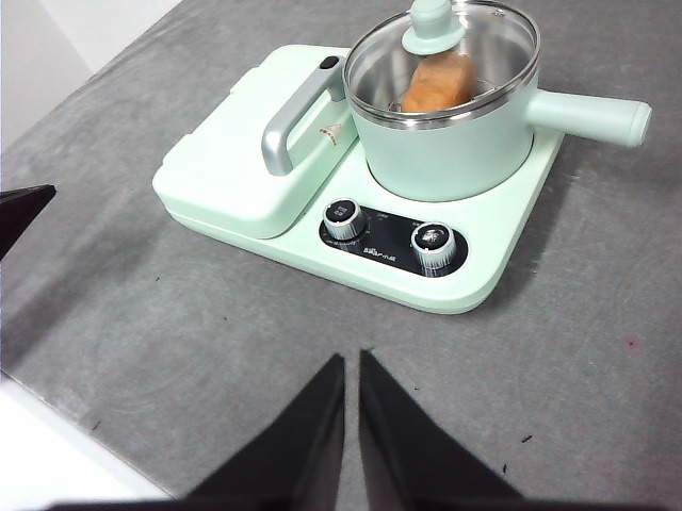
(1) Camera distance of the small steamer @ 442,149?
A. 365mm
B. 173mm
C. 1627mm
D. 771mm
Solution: A.
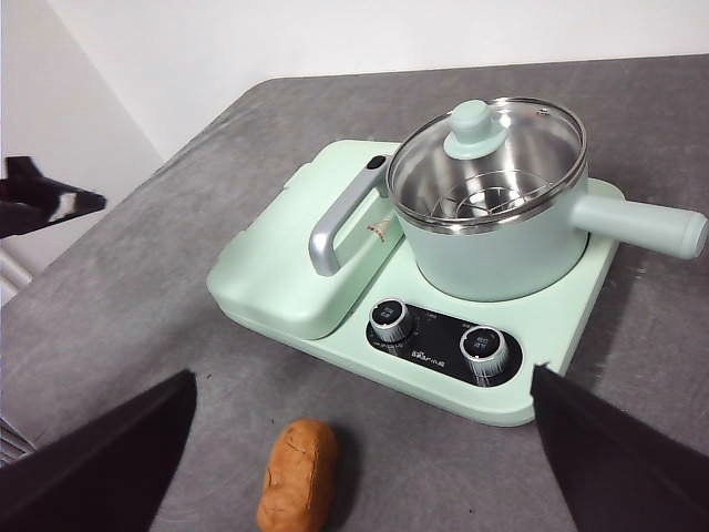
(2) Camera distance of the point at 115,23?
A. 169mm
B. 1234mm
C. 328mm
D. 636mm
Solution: B.
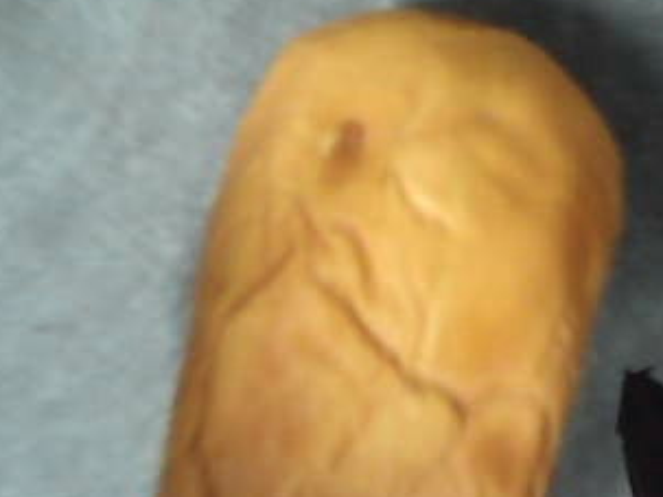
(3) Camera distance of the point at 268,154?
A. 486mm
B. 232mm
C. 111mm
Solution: C.
